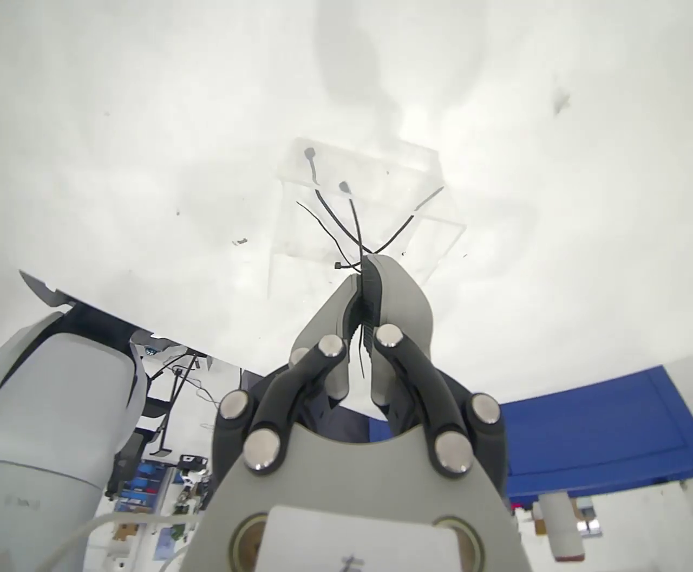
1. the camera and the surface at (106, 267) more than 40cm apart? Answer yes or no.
no
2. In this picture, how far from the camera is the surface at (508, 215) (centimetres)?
16.4cm
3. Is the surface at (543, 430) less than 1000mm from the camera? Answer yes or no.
yes
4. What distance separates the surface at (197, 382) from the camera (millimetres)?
2133mm
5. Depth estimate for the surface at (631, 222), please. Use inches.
6.4in
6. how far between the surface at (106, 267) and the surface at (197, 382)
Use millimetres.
2405mm
